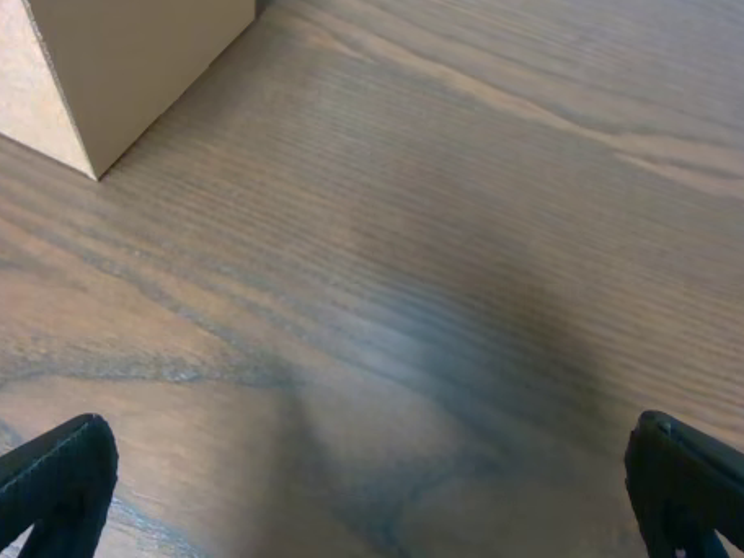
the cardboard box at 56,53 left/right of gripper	left
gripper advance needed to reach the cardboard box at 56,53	113 mm
